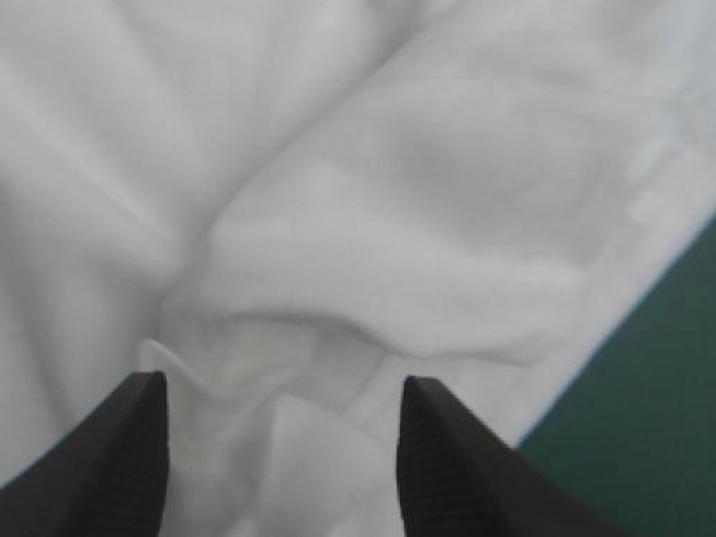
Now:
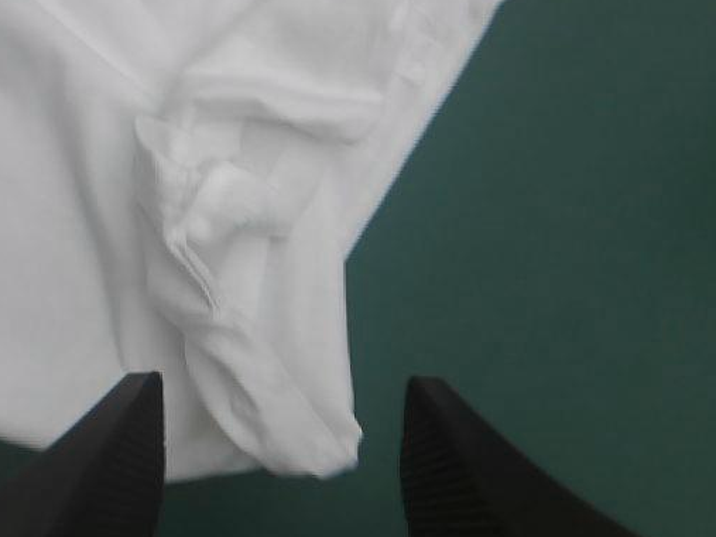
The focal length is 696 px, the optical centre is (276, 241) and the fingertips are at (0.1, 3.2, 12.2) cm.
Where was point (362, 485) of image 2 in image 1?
out of view
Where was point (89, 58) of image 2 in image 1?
[58, 178]
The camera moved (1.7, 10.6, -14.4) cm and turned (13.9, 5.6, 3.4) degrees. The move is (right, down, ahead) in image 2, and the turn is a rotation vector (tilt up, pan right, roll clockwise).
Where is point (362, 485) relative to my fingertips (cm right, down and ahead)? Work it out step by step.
Match in image 1: out of view, so can't triangulate
Estimated depth ≈ 31.4 cm
Right of the camera = (x - centre x) * depth / focal length = (362 - 276) * 31.4 / 696 = 3.9 cm
Down from the camera = (y - centre y) * depth / focal length = (485 - 241) * 31.4 / 696 = 11.0 cm
Offset = (right, down, depth) - fingertips = (3.9, 11.0, 31.4) - (0.1, 3.2, 12.2) = (3.8, 7.8, 19.2) cm
Between the fingers? no
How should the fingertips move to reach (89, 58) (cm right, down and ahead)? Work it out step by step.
Match in image 1: (58, 178)
Lens distortion: small
Without the rotation = (58, 178) rotated by (-13.9, -5.6, -3.4) degrees = (-21, 365)
Parallax in y = 365 - 58 = 307 px
Pixels from centre = 365 - 241 = 124 px
Depth = (focal length * move down - pixels from centre * move ahead) / parallax = (696 * 10.6 - 124 * (-14.4)) / 307 = (7377.6 - (-1785.6)) / 307 = 9163.2 / 307 = 29.8 cm
Right of the camera = (x - centre x) * depth / focal length = (89 - 276) * 29.8 / 696 = -8.0 cm
Down from the camera = (y - centre y) * depth / focal length = (58 - 241) * 29.8 / 696 = -7.8 cm
Offset = (right, down, depth) - fingertips = (-8.0, -7.8, 29.8) - (0.1, 3.2, 12.2) = (-8.1, -11.0, 17.6) cm
Between the fingers? no
